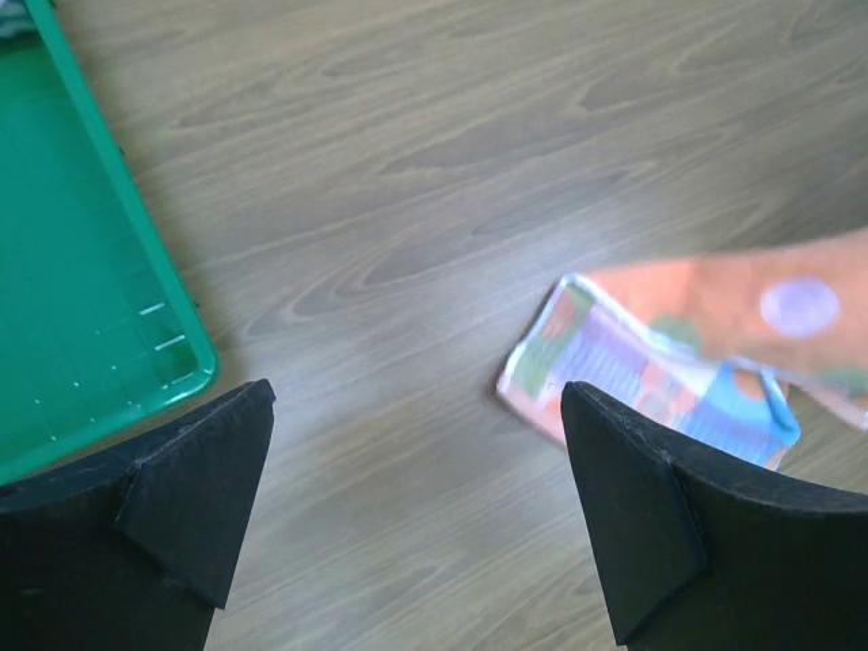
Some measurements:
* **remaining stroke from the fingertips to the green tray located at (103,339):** 14.6 cm
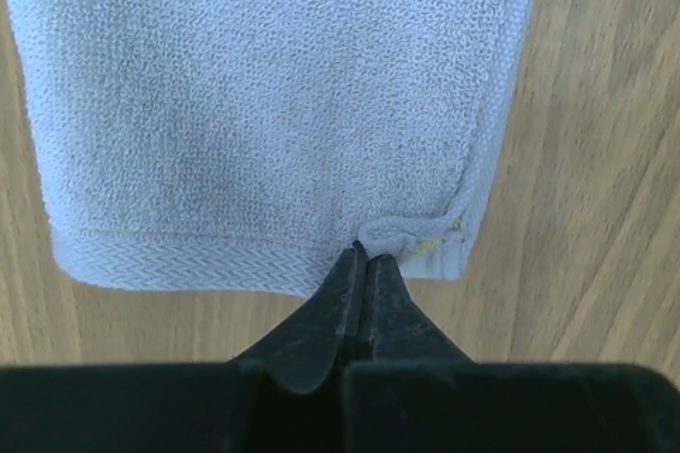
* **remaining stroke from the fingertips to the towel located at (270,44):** 3.5 cm
